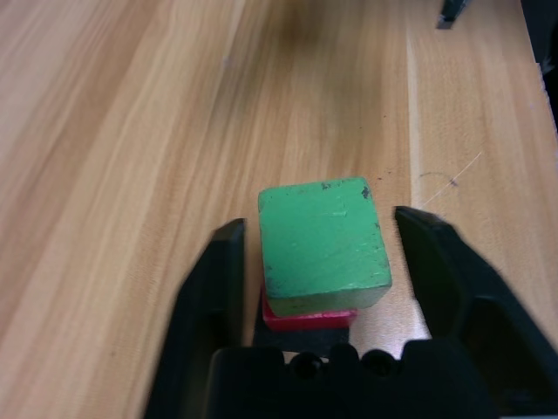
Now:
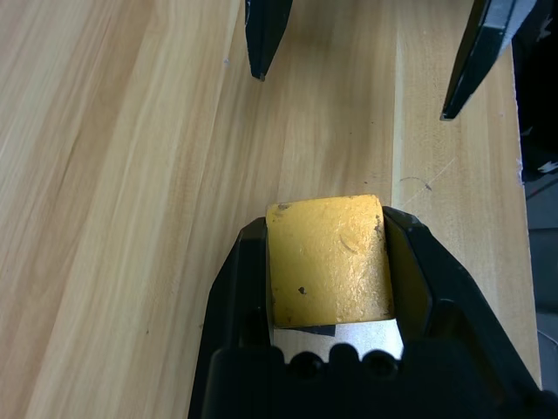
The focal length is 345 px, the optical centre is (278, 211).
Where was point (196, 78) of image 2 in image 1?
[193, 77]
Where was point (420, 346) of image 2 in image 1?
on the gripper
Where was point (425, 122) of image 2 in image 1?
[443, 115]
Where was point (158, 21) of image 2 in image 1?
[157, 26]
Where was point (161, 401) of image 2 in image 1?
out of view
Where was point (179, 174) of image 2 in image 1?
[167, 171]
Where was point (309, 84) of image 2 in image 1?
[313, 80]
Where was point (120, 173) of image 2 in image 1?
[102, 171]
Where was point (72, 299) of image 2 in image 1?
[27, 312]
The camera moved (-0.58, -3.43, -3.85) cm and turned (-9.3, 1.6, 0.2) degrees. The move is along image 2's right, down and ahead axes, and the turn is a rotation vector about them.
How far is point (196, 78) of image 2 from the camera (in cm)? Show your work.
In image 1: (193, 77)
Lens distortion: small
Without the rotation = (193, 77) rotated by (9.3, -1.6, -0.2) degrees = (175, 7)
Parallax in y = 7 - 78 = -71 px
Pixels from centre = 7 - 211 = -204 px
Depth = (focal length · move down - pixels from centre · move ahead) / parallax = (345 · (-3.43) - (-204) · (-3.85)) / (-71) = (-1183.35 - 785.4) / (-71) = -1968.75 / (-71) = 27.7 cm
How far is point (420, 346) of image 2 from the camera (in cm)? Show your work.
In image 1: it moves with the camera, so can't triangulate
Depth by eye ≈ 6.3 cm
